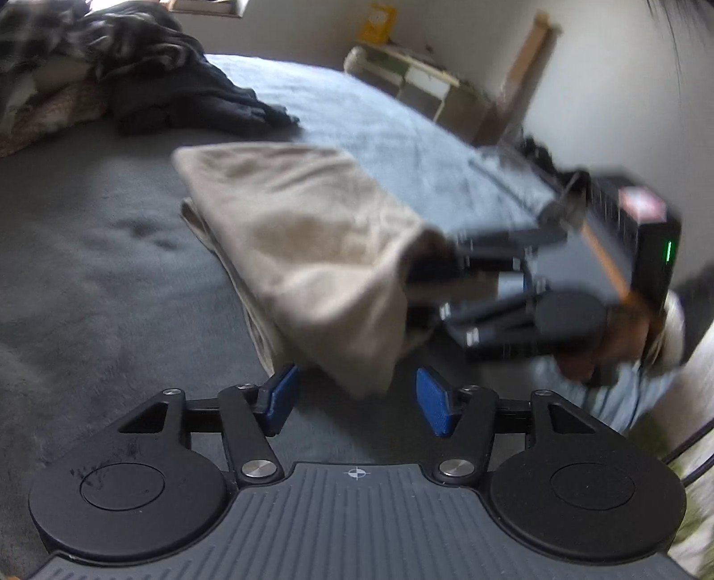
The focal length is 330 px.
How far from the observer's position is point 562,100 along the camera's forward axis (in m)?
1.368

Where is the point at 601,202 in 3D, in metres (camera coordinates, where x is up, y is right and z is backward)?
(0.059, 0.157, -0.169)

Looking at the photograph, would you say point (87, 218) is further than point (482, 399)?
Yes

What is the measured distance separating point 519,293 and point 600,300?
0.168ft

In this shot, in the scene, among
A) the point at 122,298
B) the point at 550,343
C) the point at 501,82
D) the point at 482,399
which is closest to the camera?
the point at 482,399

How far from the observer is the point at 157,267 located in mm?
214

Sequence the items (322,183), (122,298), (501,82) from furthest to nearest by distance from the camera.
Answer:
1. (501,82)
2. (322,183)
3. (122,298)

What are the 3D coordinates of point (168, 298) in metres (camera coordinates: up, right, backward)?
(-0.003, -0.129, -0.202)

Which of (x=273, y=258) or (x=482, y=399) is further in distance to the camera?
(x=273, y=258)

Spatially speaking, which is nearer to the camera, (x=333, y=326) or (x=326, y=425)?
(x=333, y=326)

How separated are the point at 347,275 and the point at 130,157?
0.296m

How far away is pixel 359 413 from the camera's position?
0.203 metres

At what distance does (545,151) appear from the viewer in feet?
4.584

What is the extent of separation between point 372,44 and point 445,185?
5.308 ft

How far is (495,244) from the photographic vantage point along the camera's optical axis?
0.230 meters

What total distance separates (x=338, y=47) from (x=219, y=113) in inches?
70.90

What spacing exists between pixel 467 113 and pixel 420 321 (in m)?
1.832

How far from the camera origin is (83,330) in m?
0.156

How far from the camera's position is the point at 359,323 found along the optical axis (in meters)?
0.169

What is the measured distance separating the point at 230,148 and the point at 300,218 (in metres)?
0.098

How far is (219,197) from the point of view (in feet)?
0.691

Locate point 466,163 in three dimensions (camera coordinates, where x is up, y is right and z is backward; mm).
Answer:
(310, 258, -728)

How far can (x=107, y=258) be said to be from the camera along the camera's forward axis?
197 mm
